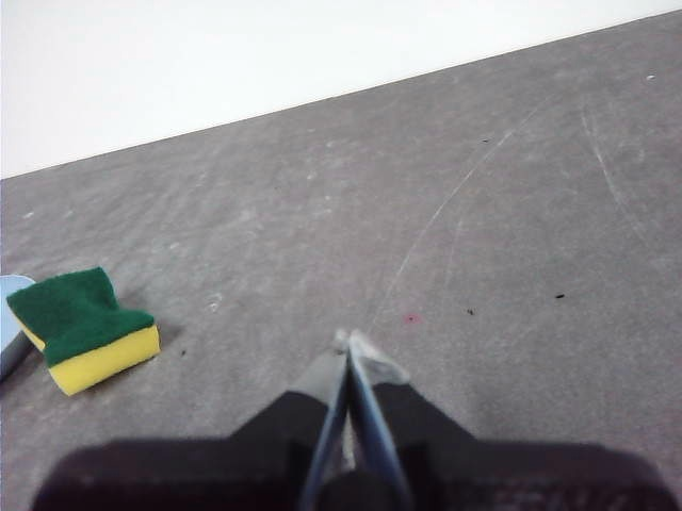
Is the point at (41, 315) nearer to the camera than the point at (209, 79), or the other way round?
point at (41, 315)
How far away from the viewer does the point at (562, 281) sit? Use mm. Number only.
294
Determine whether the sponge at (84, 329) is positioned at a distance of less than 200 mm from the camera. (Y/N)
N
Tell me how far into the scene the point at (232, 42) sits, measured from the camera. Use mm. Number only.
700
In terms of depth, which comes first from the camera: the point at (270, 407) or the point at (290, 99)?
point at (270, 407)
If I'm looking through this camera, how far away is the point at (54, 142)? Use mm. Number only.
789
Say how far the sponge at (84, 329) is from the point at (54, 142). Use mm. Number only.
609
